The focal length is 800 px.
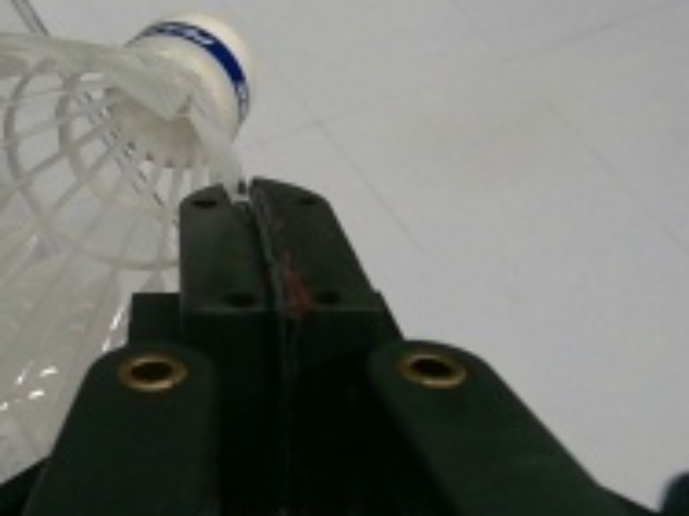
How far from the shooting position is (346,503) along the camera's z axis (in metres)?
0.09

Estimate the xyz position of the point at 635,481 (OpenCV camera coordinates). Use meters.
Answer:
(0.100, 0.078, 0.294)

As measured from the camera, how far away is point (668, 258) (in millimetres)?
370

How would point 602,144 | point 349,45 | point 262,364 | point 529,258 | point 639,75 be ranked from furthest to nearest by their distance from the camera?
point 639,75, point 602,144, point 349,45, point 529,258, point 262,364

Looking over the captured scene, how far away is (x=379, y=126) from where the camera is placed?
350mm

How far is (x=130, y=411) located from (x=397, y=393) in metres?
0.03

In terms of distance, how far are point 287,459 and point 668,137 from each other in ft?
1.24

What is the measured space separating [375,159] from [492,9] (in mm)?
142

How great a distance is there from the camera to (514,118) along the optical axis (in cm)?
38.7

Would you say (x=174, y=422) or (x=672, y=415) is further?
(x=672, y=415)

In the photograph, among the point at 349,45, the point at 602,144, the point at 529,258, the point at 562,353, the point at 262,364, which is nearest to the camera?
the point at 262,364

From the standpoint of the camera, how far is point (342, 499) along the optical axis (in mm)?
90

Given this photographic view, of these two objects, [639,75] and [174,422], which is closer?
[174,422]

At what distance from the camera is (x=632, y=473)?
0.970ft

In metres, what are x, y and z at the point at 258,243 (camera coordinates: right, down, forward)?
(-0.012, -0.002, 0.106)

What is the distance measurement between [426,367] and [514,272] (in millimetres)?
254

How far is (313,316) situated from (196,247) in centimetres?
2.3

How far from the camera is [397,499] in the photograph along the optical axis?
0.07 m

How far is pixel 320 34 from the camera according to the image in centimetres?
37.1

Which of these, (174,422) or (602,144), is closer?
(174,422)

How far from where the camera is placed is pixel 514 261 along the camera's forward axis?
335 millimetres

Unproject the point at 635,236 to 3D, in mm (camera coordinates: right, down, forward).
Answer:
(123, -9, 370)

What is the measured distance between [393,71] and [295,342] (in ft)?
1.00
